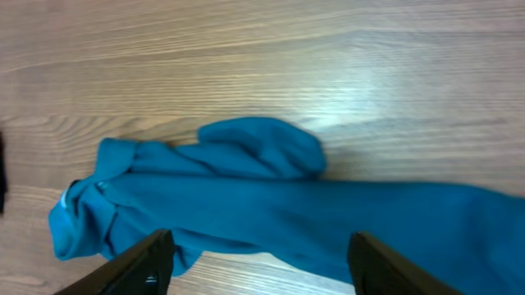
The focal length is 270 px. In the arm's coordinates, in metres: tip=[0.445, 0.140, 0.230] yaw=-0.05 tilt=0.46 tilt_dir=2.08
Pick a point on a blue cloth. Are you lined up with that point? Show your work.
Blue cloth: at (230, 189)
Spot straight below the gripper: (310, 168)
Error right in the picture ≈ -0.092 m
Error up in the picture ≈ -0.027 m
Picture right, in the arm's axes = (cos(yaw), sin(yaw)) = (cos(-0.05), sin(-0.05)) = (0.999, -0.050)
Picture up, in the arm's axes = (-sin(yaw), cos(yaw)) = (0.050, 0.999)
Move = error right × picture right + error up × picture up = -0.092 × (0.999, -0.050) + (-0.027) × (0.050, 0.999) = (-0.093, -0.022) m
New position = tip + move = (0.445, 0.140) + (-0.093, -0.022) = (0.352, 0.118) m
Length of the move = √((-0.093)² + (-0.022)²) = 0.096 m
Lined up (within 0.02 m)? 0.096 ≥ 0.02, so no
